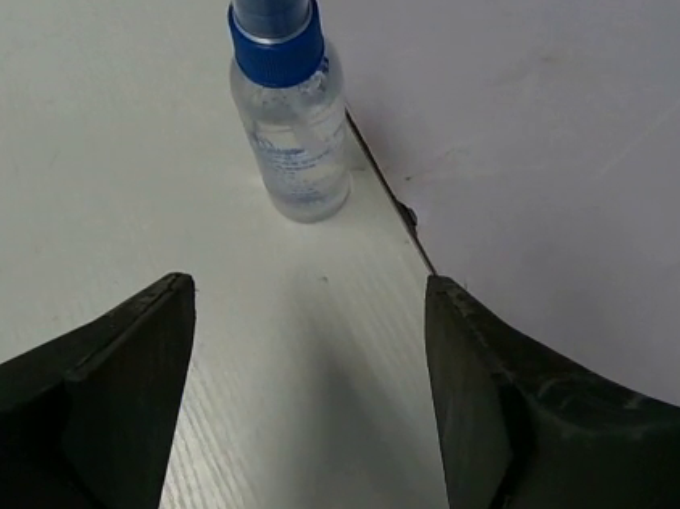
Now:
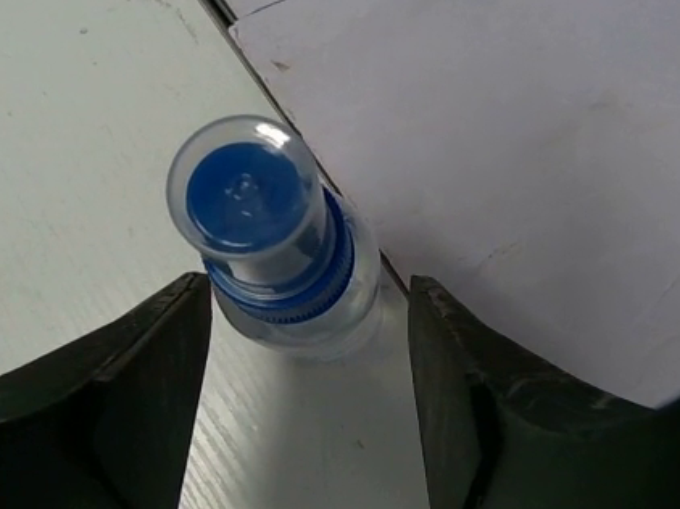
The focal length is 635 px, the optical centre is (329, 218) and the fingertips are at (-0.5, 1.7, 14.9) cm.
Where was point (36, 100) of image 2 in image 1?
[116, 6]
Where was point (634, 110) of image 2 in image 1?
[572, 66]
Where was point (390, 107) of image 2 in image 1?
[386, 39]
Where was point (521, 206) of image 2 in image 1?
[475, 122]
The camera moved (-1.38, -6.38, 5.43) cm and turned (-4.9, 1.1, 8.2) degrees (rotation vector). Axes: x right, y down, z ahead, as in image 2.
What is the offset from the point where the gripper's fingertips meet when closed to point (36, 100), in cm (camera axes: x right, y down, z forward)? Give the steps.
Match in image 1: (116, 6)
Lens distortion: small
Without the rotation = (116, 6) rotated by (4.9, -1.1, -8.2) degrees = (62, -23)
Shift in y = -23 − 100 = -123 px
Pixels from centre = -23 − 218 = -241 px
Depth = (focal length × move down − pixels from centre × move ahead) / shift = (635 × (-6.38) − (-241) × 5.43) / (-123) = (-4051.3 − (-1308.63)) / (-123) = -2742.67 / (-123) = 22.3 cm
Right of the camera = (x − centre x) × depth / focal length = (36 − 329) × 22.3 / 635 = -10.3 cm
Down from the camera = (y − centre y) × depth / focal length = (100 − 218) × 22.3 / 635 = -4.1 cm
From the fingertips = (right, down, depth) − fingertips = (-10.3, -4.1, 22.3) − (-0.5, 1.7, 14.9) = (-9.8, -5.8, 7.4) cm
Between the fingers? no
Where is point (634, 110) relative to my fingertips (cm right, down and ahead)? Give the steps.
Match in image 1: (572, 66)
Lens distortion: small
Without the rotation = (572, 66) rotated by (4.9, -1.1, -8.2) degrees = (536, -25)
Shift in y = -25 − 110 = -135 px
Pixels from centre = -25 − 218 = -243 px
Depth = (focal length × move down − pixels from centre × move ahead) / shift = (635 × (-6.38) − (-243) × 5.43) / (-135) = (-4051.3 − (-1319.49)) / (-135) = -2731.81 / (-135) = 20.2 cm
Right of the camera = (x − centre x) × depth / focal length = (634 − 329) × 20.2 / 635 = 9.7 cm
Down from the camera = (y − centre y) × depth / focal length = (110 − 218) × 20.2 / 635 = -3.4 cm
From the fingertips = (right, down, depth) − fingertips = (9.7, -3.4, 20.2) − (-0.5, 1.7, 14.9) = (10.2, -5.1, 5.3) cm
Between the fingers? no
